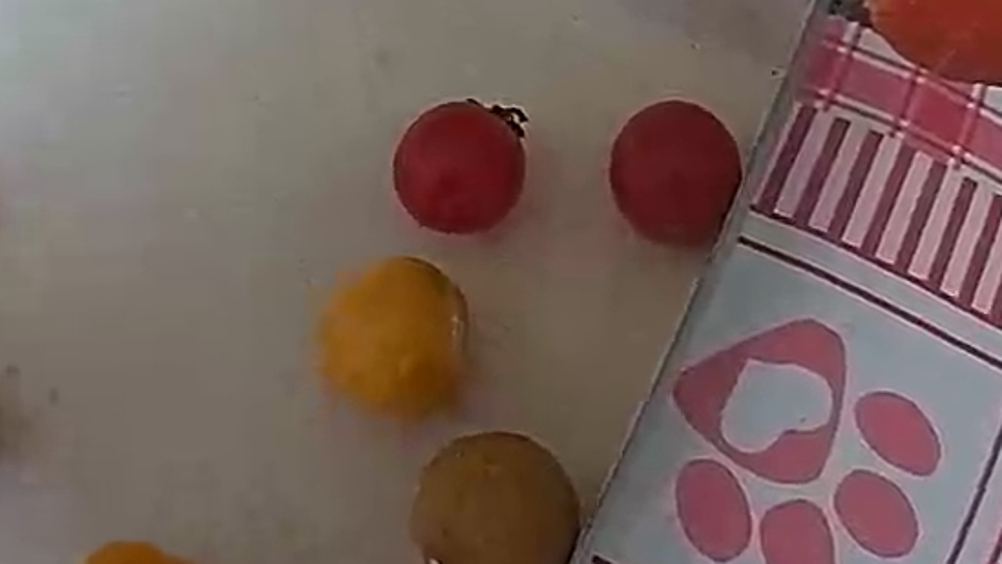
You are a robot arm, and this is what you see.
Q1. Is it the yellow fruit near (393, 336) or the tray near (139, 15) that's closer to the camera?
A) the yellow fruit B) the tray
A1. A

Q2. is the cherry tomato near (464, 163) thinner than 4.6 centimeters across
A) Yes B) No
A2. A

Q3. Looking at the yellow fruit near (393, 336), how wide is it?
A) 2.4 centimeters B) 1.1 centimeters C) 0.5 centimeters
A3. A

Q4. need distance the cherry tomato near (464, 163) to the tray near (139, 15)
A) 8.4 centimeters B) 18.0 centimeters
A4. A

